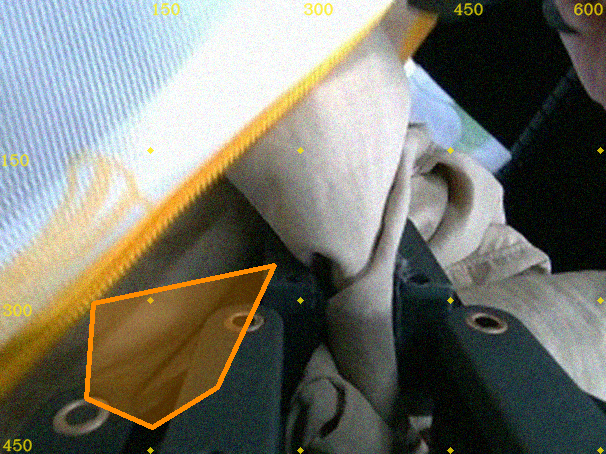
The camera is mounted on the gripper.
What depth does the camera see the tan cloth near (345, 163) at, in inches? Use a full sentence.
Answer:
The camera sees the tan cloth near (345, 163) at a depth of 3.2 in.
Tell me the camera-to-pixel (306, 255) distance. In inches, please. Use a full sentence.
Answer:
In this image, the depth of pixel (306, 255) is roughly 3.3 in.
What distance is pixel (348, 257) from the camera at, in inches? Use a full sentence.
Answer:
Pixel (348, 257) sits 3.1 in from the camera.
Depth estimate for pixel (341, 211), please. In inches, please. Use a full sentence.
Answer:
Looking through the camera, pixel (341, 211) is about 3.1 in away.
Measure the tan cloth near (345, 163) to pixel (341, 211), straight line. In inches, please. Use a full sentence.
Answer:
The estimated distance from pixel (341, 211) to the tan cloth near (345, 163) is 0.3 in.
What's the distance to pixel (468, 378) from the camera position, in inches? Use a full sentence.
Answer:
Looking through the camera, pixel (468, 378) is about 2.4 in away.
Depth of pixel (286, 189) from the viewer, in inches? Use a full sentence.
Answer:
Pixel (286, 189) has a depth from the camera of 3.1 in.
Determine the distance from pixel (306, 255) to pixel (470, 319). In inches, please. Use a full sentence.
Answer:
In the real scene, pixel (306, 255) and pixel (470, 319) are separated by 1.1 in, point to point.
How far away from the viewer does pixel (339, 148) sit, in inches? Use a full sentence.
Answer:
From where the picture was taken, pixel (339, 148) is about 3.2 in away.
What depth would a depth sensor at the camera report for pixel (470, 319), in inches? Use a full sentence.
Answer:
From where the picture was taken, pixel (470, 319) is about 2.8 in away.
